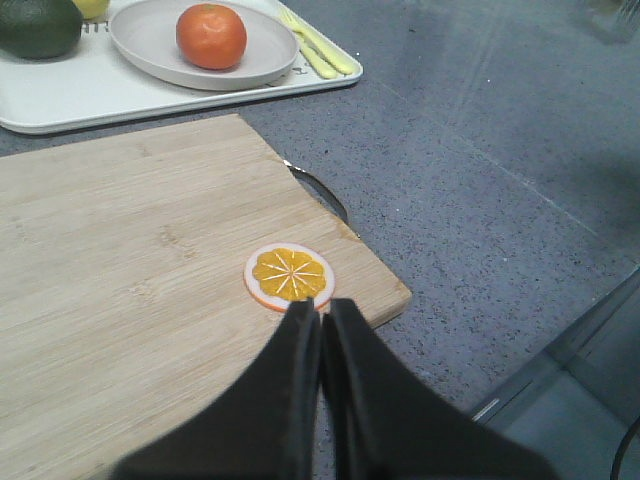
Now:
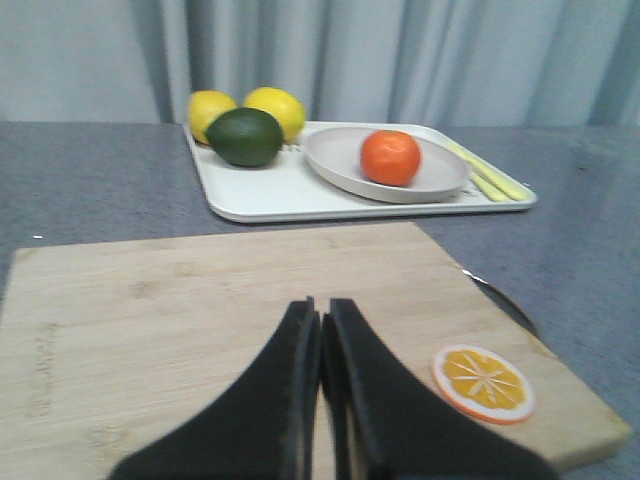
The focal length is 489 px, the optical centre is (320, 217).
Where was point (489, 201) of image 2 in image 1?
[319, 78]
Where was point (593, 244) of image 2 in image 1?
[411, 115]
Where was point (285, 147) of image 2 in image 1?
[90, 27]
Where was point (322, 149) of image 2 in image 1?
[135, 28]
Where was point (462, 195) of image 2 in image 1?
[293, 73]
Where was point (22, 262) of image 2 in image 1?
out of view
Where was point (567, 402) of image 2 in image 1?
[363, 280]
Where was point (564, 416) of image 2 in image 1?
[359, 293]
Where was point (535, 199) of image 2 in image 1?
[362, 71]
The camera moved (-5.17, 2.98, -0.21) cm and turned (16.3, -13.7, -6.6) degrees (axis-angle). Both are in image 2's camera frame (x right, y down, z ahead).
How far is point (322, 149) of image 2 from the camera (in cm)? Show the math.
In image 1: (135, 28)
Lens distortion: small
With the camera's turn undone = (135, 28) rotated by (-16.3, 13.7, 6.6) degrees = (280, 170)
Parallax in x = 280 − 322 = -42 px
Pixels from centre = 280 − 320 = -40 px
Depth = (focal length × move right − pixels from centre × move ahead) / parallax = (489 × (-5.17) − (-40) × (-0.21)) / (-42) = (-2528.13 − 8.4) / (-42) = -2536.53 / (-42) = 60.4 cm
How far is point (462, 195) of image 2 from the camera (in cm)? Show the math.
In image 1: (293, 73)
Lens distortion: small
With the camera's turn undone = (293, 73) rotated by (-16.3, 13.7, 6.6) degrees = (419, 220)
Parallax in x = 419 − 462 = -43 px
Pixels from centre = 419 − 320 = 99 px
Depth = (focal length × move right − pixels from centre × move ahead) / parallax = (489 × (-5.17) − 99 × (-0.21)) / (-43) = (-2528.13 − (-20.79)) / (-43) = -2507.34 / (-43) = 58.3 cm
